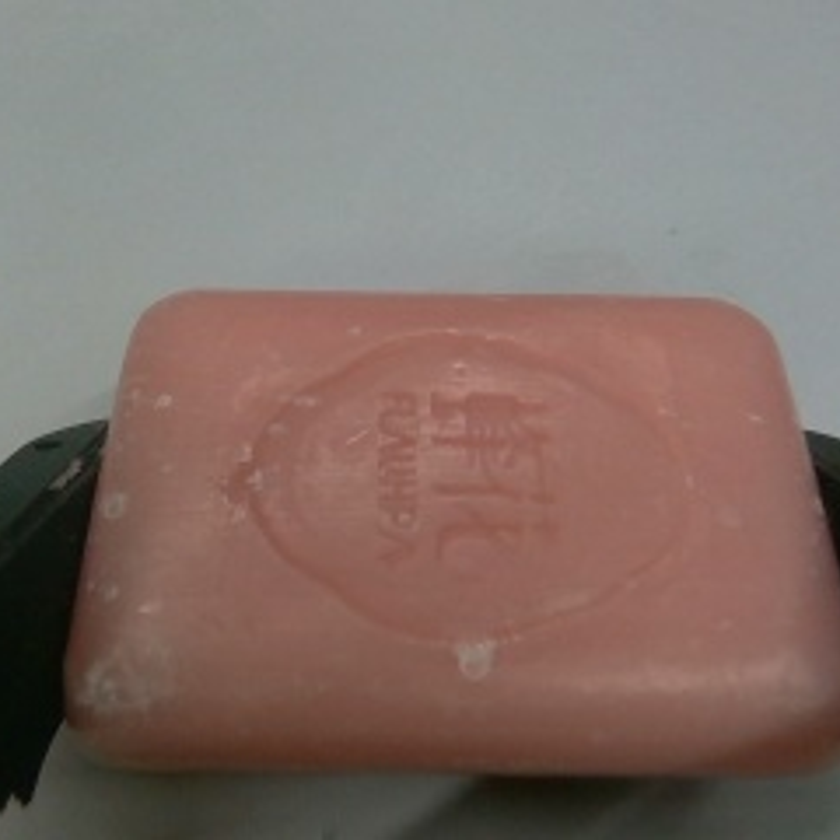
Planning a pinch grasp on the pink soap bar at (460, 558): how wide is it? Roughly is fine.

4 cm

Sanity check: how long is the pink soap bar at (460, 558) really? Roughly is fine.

7 cm

